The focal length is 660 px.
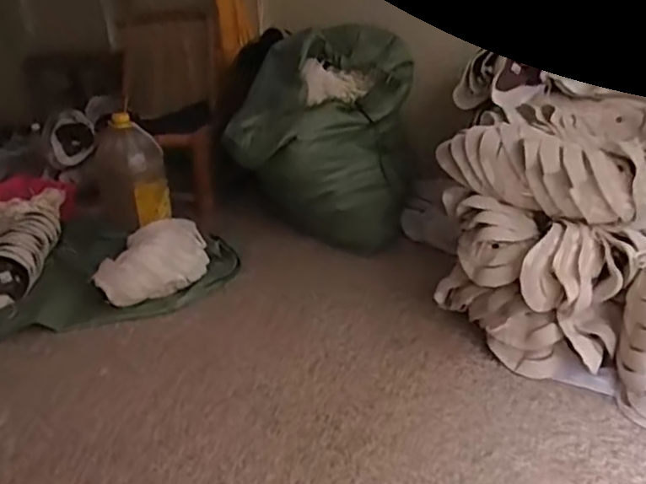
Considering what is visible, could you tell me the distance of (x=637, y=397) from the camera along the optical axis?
3.897 feet

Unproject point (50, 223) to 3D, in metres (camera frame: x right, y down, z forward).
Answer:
(-0.713, -0.047, 1.717)

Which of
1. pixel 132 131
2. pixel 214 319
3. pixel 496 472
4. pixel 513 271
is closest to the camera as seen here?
pixel 496 472

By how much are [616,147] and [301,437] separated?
2.723 feet

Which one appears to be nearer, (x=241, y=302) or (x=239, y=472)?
(x=239, y=472)

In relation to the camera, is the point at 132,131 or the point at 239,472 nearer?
the point at 239,472

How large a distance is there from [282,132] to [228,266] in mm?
376

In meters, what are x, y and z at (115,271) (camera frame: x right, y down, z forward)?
(-0.479, 0.069, 1.521)

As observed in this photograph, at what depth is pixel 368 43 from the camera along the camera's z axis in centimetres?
187.3

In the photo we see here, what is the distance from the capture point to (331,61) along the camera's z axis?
6.196 feet

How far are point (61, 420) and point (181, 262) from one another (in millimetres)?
500

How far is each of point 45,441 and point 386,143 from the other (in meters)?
1.17

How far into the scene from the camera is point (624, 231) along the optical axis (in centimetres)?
131.9

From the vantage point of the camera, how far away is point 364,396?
1261 mm

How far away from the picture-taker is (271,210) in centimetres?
200.4

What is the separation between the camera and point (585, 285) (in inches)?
49.02

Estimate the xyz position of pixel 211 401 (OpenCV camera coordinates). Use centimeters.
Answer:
(-21.2, 30.4, 124.8)

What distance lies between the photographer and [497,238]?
132.8 centimetres

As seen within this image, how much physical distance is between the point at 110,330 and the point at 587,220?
1036 mm

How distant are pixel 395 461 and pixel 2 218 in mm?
1168

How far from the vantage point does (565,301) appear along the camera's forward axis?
4.118 ft

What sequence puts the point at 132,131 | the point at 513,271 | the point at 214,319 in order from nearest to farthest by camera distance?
1. the point at 513,271
2. the point at 214,319
3. the point at 132,131

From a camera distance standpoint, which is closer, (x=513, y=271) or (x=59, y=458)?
(x=59, y=458)
